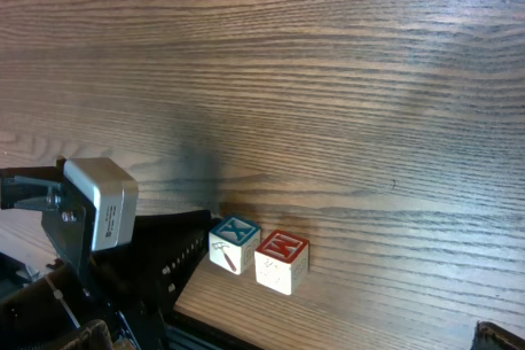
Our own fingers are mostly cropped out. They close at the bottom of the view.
**Question:** Can you see if the pretzel-marked block at (235, 236) is left of the fingertips? Return a boolean.
**Answer:** True

**Question:** Robot, how far forward along the tool axis is the red-faced cube at (283, 251) from your fingertips (inches)?
**Answer:** Approx. 6.1 inches.

**Question:** How far is the red-faced cube at (283, 251) laterally from where the fingertips are (inches)?
**Answer:** 0.2 inches to the left.

